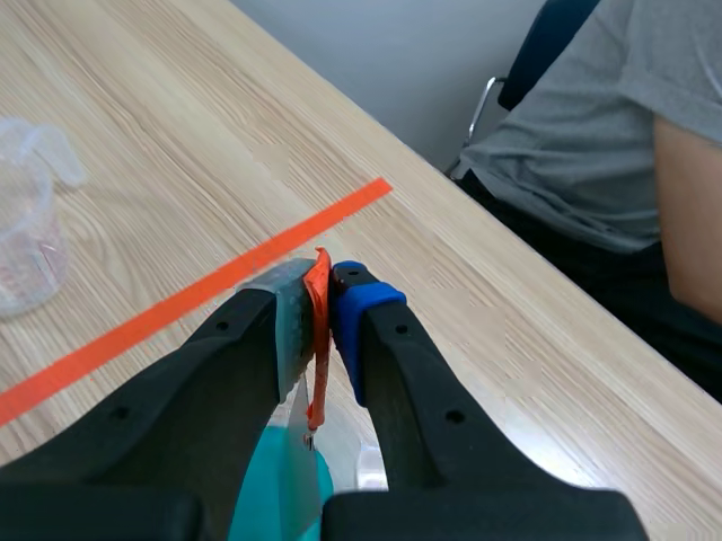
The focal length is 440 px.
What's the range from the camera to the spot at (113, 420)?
2.4 inches.
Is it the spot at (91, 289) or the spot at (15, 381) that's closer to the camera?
The spot at (15, 381).
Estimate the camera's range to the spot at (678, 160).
17.1 inches.
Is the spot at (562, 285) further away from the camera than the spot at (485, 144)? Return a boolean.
False
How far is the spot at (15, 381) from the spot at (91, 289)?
3.0 inches.
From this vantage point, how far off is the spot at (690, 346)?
23.2 inches.
